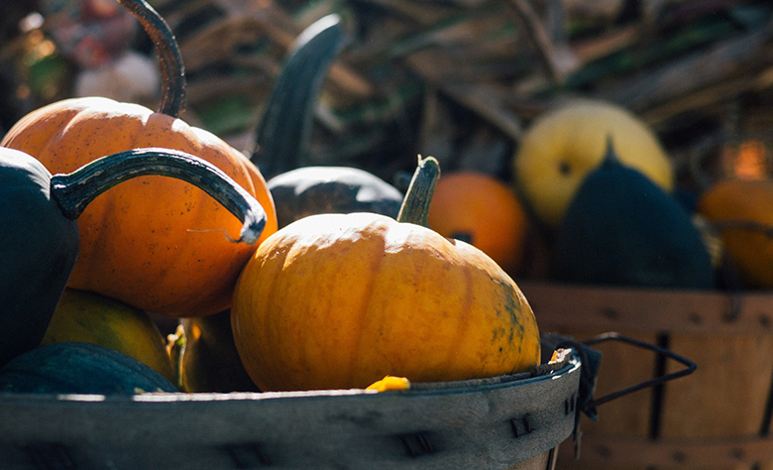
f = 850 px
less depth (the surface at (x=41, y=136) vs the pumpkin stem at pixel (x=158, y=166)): pumpkin stem at pixel (x=158, y=166)
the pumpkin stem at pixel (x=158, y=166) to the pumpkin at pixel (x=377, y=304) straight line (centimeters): 14.4
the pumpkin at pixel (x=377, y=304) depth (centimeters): 48.6
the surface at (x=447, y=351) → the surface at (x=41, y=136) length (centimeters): 30.1
